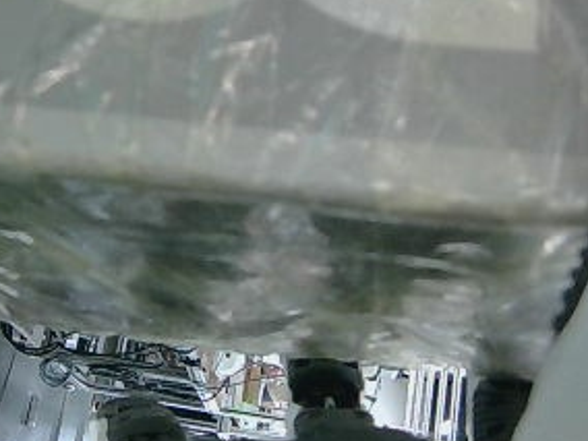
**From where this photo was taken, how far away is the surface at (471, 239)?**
Its depth is about 13.0 centimeters.

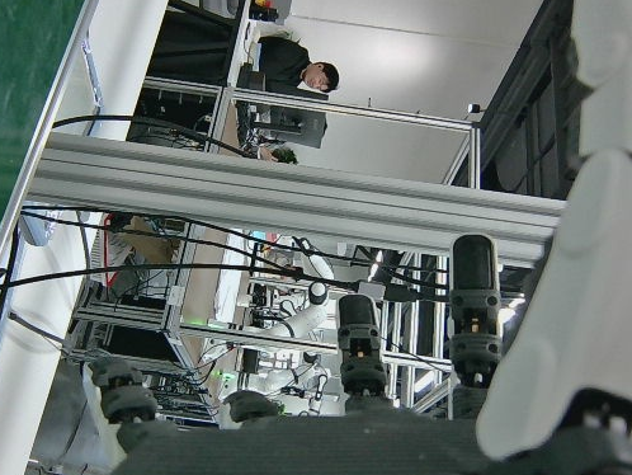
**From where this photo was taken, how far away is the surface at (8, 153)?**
Its depth is about 34.7 centimeters.

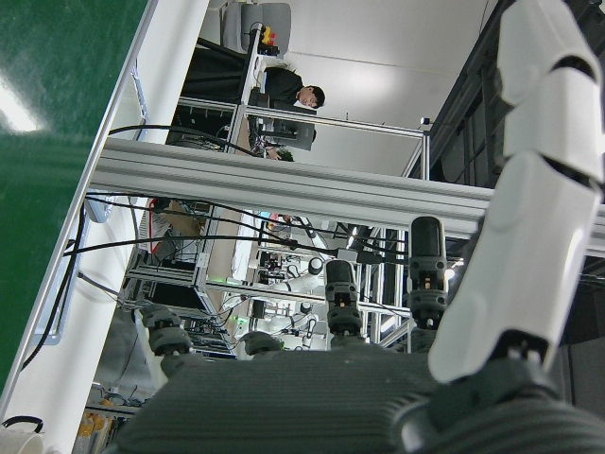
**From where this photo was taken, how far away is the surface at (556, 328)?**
Its depth is about 8.9 centimeters.

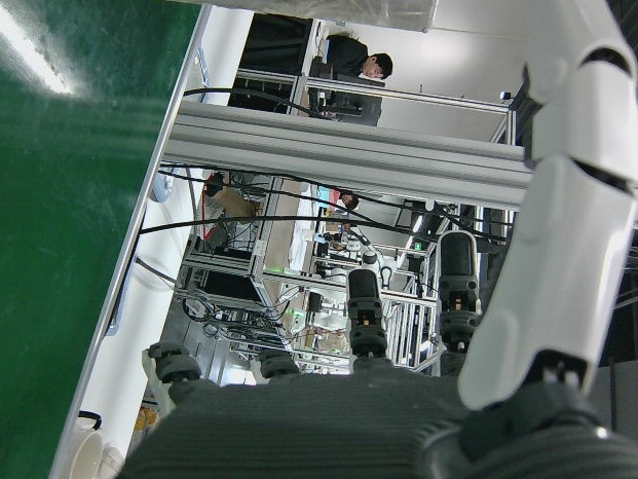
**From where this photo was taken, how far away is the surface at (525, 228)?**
Its depth is about 10.2 centimeters.

